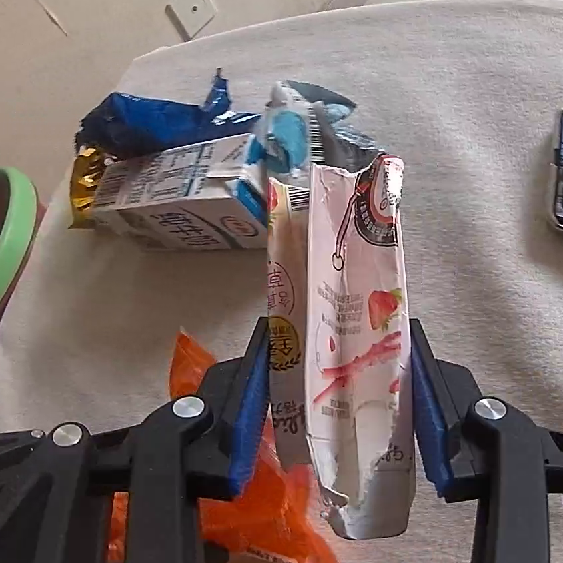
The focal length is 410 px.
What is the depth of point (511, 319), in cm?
16.5
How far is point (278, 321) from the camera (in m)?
0.111
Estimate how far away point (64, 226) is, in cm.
30.1
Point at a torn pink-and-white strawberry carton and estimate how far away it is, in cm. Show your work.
Location: (360, 400)
Opposite edges: (305, 349), (409, 345)
Span in pixels = √((409 − 305)² + (349 − 345)²) = 104 px
Actual span ≈ 2.6 cm
Distance = focal length × actual span ÷ span in pixels = 410 × 2.6 ÷ 104 = 10.2 cm
